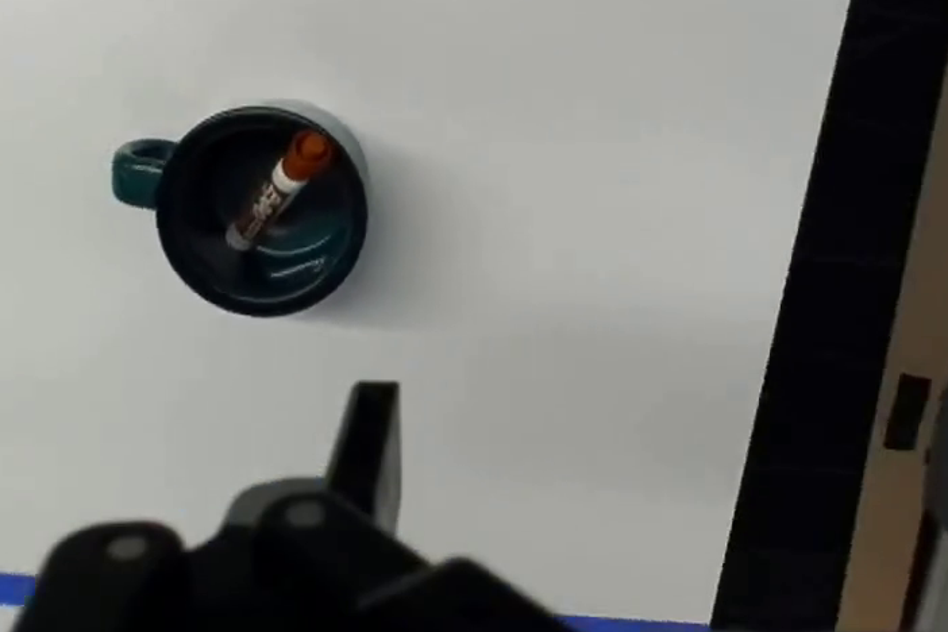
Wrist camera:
For a two-finger grasp, how wide is the dark green cup @ (308, 253)? No need to be exact. -> approx. 11 cm
Depth of the white table @ (575, 128) from the viewer? No need to be exact. -> approx. 58 cm
Distance from the dark green cup @ (308, 253) to the orange marker @ (274, 201)? No need to be exact. -> approx. 6 cm
